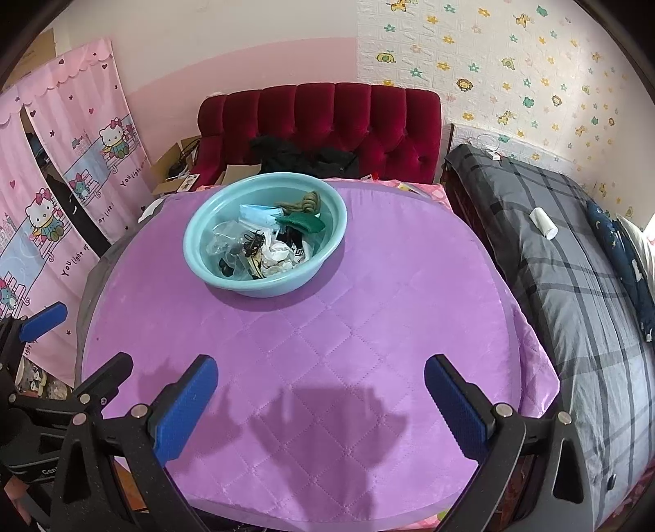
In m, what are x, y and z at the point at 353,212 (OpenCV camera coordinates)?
(0.063, -0.151, 0.513)

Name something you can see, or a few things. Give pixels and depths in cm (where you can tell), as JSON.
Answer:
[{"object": "red tufted sofa", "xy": [327, 122], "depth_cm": 102.4}, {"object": "grey plaid cover", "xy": [573, 266]}]

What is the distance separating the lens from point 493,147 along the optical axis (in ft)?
3.491

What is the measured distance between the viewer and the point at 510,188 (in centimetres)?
88.5

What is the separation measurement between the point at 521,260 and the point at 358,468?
86.5 cm

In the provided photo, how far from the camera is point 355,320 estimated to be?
37.4cm

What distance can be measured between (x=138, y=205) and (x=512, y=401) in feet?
6.291

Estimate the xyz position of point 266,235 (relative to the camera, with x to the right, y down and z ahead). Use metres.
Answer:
(-0.092, -0.079, 0.398)

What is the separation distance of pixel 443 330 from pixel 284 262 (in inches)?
10.36

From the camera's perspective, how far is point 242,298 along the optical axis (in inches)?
16.16

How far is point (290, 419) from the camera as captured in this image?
29.9 cm

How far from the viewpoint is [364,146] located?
1076 mm

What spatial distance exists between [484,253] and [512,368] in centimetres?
23.0

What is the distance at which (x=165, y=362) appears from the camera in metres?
0.346

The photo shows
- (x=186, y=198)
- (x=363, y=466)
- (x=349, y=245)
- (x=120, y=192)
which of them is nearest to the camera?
(x=363, y=466)

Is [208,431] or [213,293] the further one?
[213,293]

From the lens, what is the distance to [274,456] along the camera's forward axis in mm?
270

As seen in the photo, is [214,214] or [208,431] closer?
[208,431]
